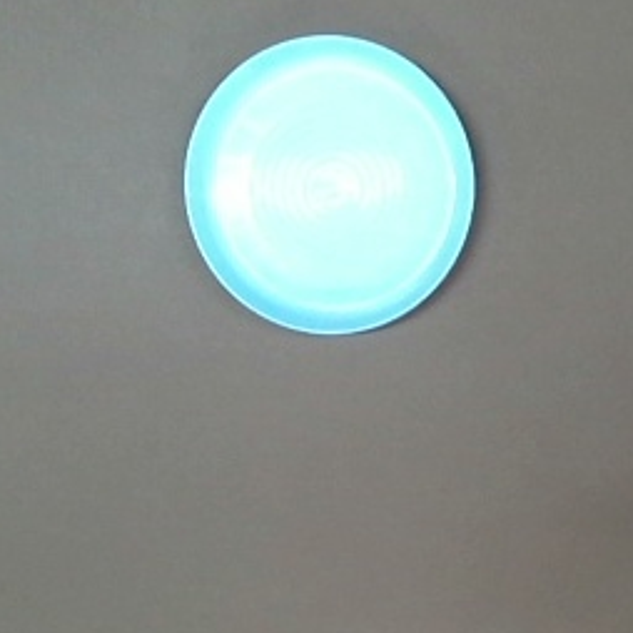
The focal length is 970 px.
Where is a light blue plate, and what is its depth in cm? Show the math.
Pixel: (332, 158)
Opposite edges: (226, 80), (434, 288)
Size in pixels = sqrt((434 - 226)^2 + (288 - 80)^2) = 294 px
True size ≈ 18.5 cm
Depth = focal length * true size / size in pixels = 970 * 18.5 / 294 = 61.0 cm
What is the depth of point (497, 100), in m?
0.615
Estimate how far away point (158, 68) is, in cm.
62.0
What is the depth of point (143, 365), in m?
0.656
